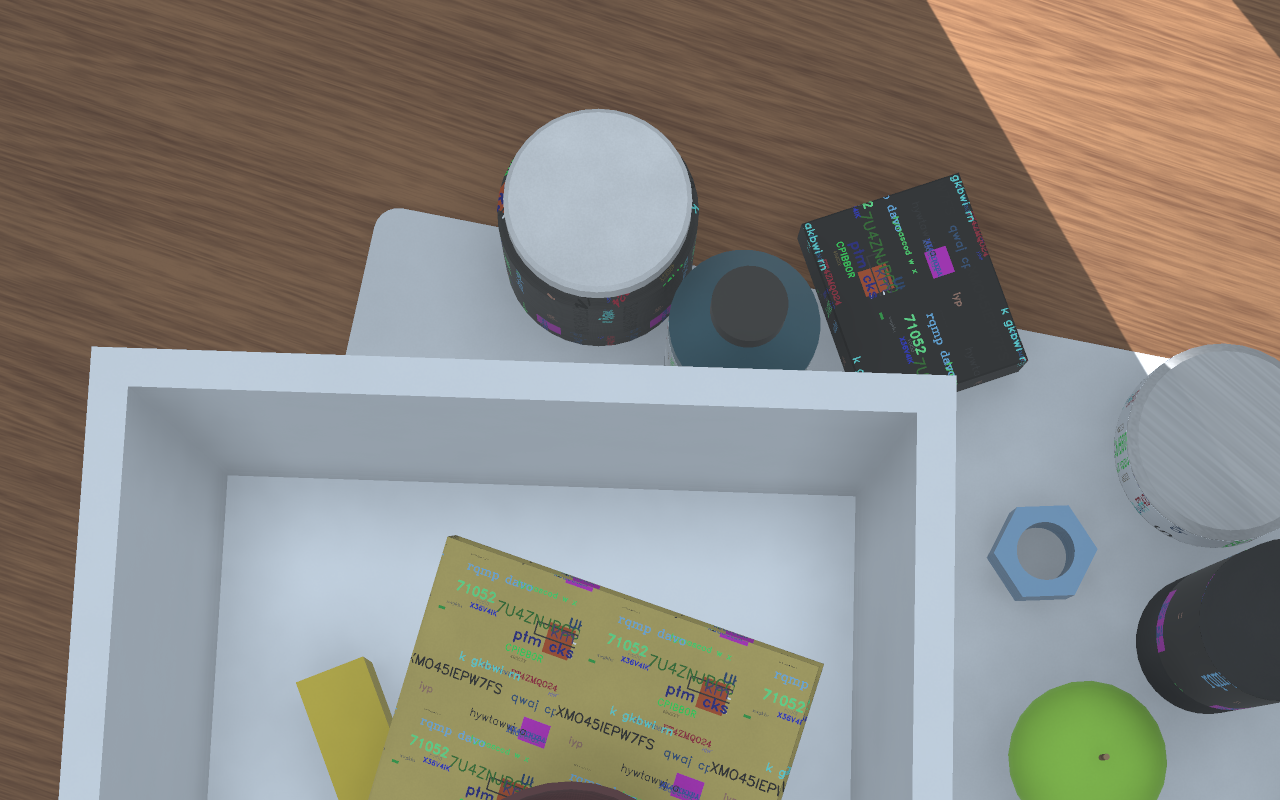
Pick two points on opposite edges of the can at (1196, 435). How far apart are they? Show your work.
Physical size ≈ 8.4 cm
Edges: (1196, 347), (1196, 545)
Size in the image = 545 - 347 = 198 px
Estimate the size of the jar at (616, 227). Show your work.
Physical size ≈ 8.1 cm
Edges: (498, 227), (697, 227)
Size in the image = 697 - 498 = 199 px
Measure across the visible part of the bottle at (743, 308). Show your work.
Physical size ≈ 5.9 cm
Edges: (671, 306), (818, 311)
Size in the image = √((818 - 671)² + (311 - 306)²) = 147 px
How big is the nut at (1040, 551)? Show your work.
Physical size ≈ 4.3 cm
Edges: (1013, 510), (1070, 596)
Size in the image = √((1070 - 1013)² + (596 - 510)²) = 103 px
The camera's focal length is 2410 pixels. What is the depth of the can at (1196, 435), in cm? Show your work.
Distance = focal length × physical size / size in the image = 2410 × 8.4 / 198 = 102.2 cm
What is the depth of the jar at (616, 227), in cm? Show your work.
Distance = focal length × physical size / size in the image = 2410 × 8.1 / 199 = 98.1 cm
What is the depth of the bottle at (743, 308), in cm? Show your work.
Distance = focal length × physical size / size in the image = 2410 × 5.9 / 147 = 96.7 cm
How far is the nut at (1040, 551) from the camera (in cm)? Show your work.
Distance = focal length × physical size / size in the image = 2410 × 4.3 / 103 = 100.6 cm
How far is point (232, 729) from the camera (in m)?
1.027
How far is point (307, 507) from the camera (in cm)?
104.3
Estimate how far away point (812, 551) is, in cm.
104.2
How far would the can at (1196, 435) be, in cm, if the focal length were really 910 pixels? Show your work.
Distance = focal length × physical size / size in the image = 910 × 8.4 / 198 = 38.6 cm
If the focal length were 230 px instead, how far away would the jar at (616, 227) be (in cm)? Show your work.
Distance = focal length × physical size / size in the image = 230 × 8.1 / 199 = 9.4 cm
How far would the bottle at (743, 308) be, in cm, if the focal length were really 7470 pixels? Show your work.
Distance = focal length × physical size / size in the image = 7470 × 5.9 / 147 = 299.8 cm
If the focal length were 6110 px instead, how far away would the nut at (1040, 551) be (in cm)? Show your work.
Distance = focal length × physical size / size in the image = 6110 × 4.3 / 103 = 255.1 cm
